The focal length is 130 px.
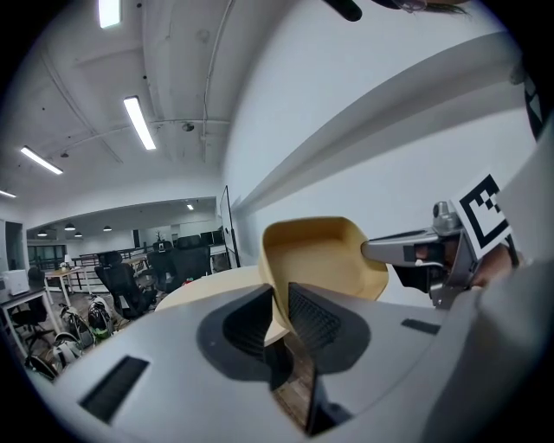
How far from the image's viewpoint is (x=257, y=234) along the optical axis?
5.946ft

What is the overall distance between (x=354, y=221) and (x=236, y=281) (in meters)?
0.887

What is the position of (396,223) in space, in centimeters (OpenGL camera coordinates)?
(48.6, -0.9, -41.7)

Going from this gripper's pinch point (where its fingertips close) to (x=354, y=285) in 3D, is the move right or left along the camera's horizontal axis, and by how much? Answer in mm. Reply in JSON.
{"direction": "right", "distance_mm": 94}

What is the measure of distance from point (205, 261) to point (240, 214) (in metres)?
1.218

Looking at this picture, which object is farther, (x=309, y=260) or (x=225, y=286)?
(x=225, y=286)

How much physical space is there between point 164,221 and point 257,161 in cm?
549.8

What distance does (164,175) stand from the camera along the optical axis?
281.1cm

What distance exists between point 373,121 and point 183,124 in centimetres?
265.5

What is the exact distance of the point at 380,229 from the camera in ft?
1.580

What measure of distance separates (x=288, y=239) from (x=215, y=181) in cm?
405.2

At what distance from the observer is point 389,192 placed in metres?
0.432

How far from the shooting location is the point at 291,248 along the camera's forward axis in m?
0.163

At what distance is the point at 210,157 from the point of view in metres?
3.226

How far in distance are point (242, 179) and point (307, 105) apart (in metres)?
1.188

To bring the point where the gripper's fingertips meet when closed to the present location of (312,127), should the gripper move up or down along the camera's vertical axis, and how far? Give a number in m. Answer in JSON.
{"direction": "up", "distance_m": 0.484}

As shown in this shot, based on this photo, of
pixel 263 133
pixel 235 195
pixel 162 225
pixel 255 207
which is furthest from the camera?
pixel 162 225

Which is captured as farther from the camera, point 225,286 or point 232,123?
point 232,123

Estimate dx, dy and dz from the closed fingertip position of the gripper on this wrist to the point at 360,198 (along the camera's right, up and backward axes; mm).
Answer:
(389, 162, -441)

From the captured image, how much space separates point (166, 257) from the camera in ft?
5.448

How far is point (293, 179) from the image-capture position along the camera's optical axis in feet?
3.198

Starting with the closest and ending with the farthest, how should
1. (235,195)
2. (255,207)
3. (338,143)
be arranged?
1. (338,143)
2. (255,207)
3. (235,195)

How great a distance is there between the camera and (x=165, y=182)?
2.836m

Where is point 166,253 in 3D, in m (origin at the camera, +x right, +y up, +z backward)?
(-1.737, -0.514, -1.666)

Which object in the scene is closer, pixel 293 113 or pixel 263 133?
pixel 293 113

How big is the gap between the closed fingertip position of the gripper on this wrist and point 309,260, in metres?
0.059

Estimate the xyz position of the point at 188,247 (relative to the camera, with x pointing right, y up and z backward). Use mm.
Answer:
(-1212, -352, -1571)
